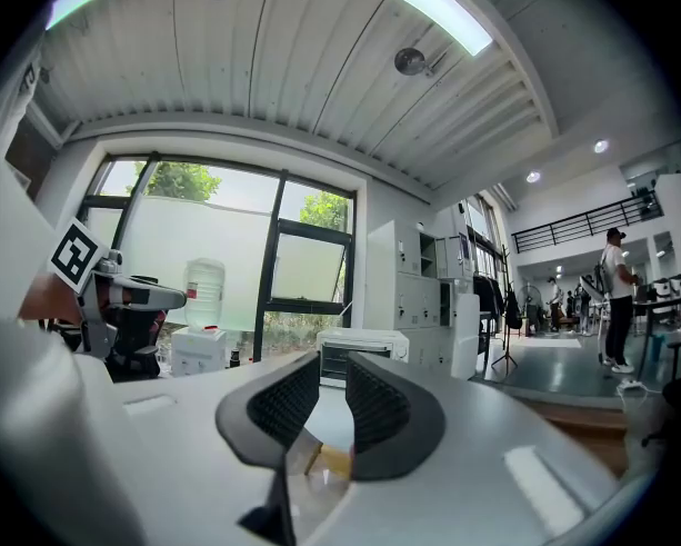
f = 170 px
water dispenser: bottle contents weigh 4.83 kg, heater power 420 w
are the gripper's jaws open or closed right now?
the gripper is open, with a gap between its two black jaws.
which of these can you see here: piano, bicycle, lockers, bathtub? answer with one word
lockers
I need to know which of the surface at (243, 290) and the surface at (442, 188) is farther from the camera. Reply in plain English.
The surface at (442, 188) is the farther one.
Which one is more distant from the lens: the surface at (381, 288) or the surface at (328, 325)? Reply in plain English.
The surface at (328, 325) is the farther one.
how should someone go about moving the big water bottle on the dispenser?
lift it with both hands and keep it upright so the water doesn't spill.
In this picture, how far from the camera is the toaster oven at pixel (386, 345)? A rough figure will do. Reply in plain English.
Maybe 70 centimeters.
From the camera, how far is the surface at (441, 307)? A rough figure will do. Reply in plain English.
It's 146 centimeters away.
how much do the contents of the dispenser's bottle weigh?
4.83 kg
